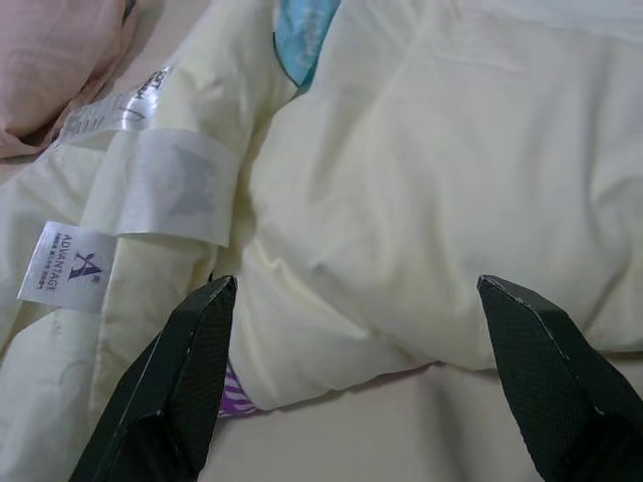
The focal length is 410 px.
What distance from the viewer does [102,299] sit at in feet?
0.666

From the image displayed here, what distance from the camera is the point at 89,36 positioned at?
1.959 feet

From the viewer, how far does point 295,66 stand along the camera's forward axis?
27.1 cm

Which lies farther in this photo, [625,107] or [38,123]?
[38,123]

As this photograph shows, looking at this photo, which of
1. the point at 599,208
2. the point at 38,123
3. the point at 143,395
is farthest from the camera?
the point at 38,123

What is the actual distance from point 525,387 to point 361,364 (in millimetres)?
132

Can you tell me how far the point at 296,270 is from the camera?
192 mm

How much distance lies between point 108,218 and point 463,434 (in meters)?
0.206

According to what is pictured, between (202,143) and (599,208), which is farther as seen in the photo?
(202,143)

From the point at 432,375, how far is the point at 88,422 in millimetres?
173

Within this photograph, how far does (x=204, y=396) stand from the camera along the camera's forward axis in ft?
0.268

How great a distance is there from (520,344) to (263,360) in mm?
147

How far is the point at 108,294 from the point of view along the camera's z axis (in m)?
0.204

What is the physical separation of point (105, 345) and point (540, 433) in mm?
196

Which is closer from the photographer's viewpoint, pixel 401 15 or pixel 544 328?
pixel 544 328

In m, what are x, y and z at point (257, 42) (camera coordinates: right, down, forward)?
(-0.039, -0.124, 0.259)

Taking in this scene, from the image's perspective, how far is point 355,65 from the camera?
23.7cm

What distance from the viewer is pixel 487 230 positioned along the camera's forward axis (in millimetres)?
158

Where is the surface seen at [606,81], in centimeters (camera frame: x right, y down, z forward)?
(11.5, -6.3, 16.3)

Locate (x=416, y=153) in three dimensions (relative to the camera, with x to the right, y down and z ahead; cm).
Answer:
(4.3, -3.9, 18.5)

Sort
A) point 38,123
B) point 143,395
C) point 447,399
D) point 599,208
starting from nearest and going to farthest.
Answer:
1. point 143,395
2. point 599,208
3. point 447,399
4. point 38,123

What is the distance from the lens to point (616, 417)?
0.210ft

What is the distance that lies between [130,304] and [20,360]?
0.177ft
